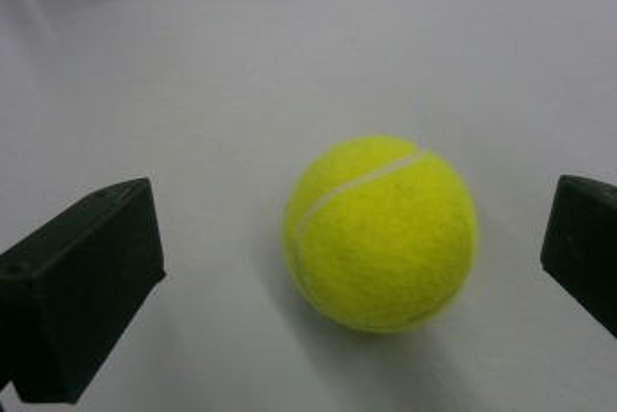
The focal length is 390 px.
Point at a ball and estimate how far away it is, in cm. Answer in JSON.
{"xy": [380, 230], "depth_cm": 10.6}
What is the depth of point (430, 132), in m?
0.199
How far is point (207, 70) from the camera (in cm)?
22.6
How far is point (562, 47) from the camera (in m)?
0.226
